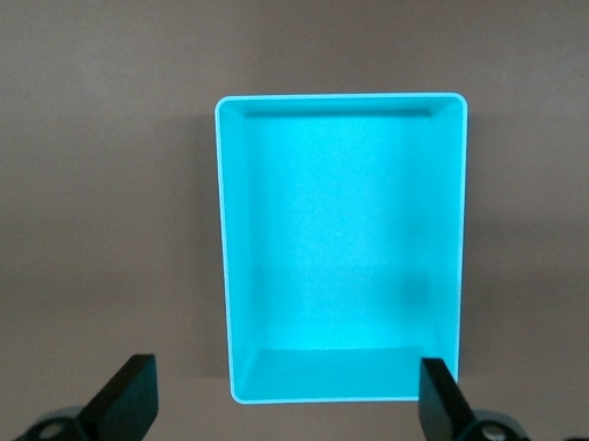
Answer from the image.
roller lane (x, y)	not found
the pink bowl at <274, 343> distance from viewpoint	no pink bowl visible
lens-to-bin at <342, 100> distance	17in
